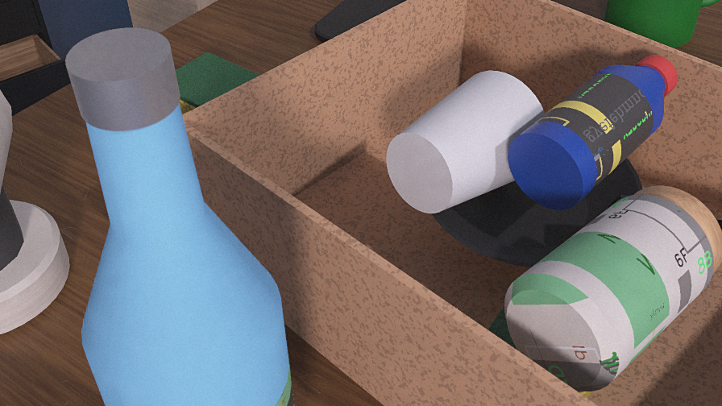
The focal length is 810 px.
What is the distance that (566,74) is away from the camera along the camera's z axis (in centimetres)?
65.1

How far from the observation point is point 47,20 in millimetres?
2552

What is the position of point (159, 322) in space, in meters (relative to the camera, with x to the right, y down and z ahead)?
(-0.068, 0.041, 0.275)

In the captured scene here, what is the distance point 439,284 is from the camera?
56.9cm

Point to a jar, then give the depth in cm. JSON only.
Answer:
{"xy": [614, 286], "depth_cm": 39.0}

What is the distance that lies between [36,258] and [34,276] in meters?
0.015

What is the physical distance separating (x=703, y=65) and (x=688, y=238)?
0.189 metres

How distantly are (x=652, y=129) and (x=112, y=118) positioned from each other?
39.0 centimetres

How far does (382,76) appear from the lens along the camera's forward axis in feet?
2.138

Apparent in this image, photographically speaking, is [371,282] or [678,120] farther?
[678,120]

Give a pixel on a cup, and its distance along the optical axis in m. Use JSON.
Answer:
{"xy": [462, 142], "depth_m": 0.501}

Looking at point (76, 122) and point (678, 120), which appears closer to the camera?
point (678, 120)

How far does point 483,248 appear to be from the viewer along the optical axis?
52.4cm

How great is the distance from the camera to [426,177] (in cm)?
51.1

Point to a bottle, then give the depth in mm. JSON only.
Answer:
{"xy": [591, 132], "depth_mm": 486}

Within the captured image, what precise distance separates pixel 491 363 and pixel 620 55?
1.030 ft

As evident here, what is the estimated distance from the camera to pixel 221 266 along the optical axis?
0.282 metres

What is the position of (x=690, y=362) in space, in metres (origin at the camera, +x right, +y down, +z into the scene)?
(0.209, 0.101, 0.515)

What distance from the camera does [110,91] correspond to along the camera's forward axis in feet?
0.746

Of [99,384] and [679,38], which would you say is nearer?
[99,384]
